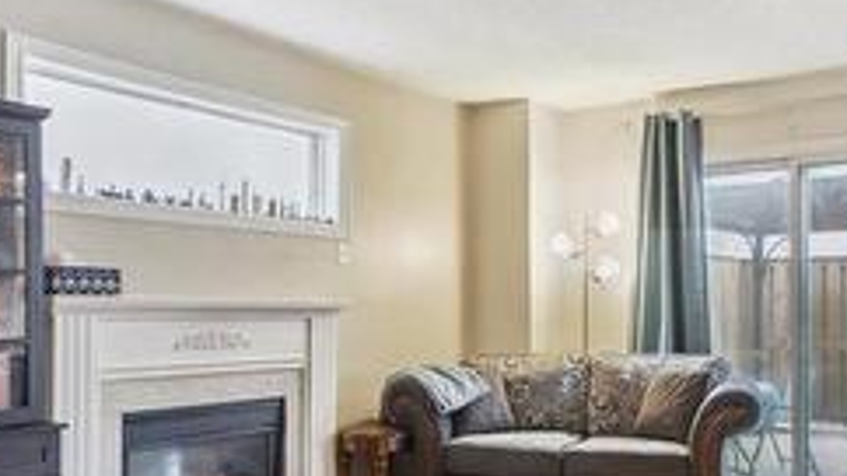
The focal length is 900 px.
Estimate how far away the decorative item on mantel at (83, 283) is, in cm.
331.2
